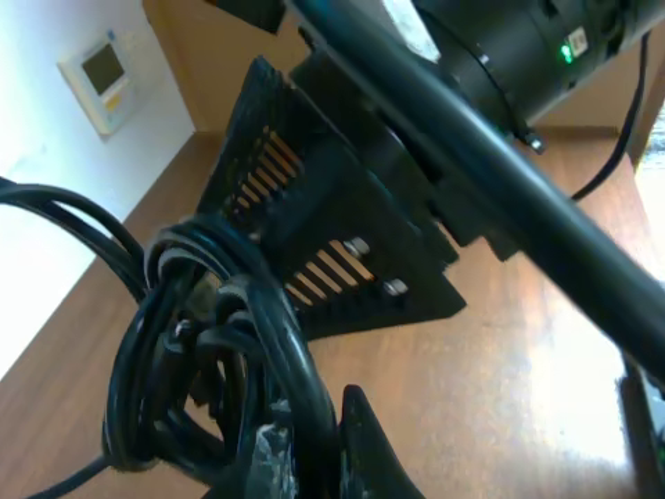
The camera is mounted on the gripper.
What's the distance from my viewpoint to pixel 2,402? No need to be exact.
56 cm
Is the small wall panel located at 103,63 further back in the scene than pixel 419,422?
yes
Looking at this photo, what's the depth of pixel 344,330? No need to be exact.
14 cm
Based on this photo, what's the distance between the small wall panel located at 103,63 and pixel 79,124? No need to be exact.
11 cm
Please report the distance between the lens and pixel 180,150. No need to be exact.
92 cm
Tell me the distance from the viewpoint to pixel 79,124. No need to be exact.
68 cm
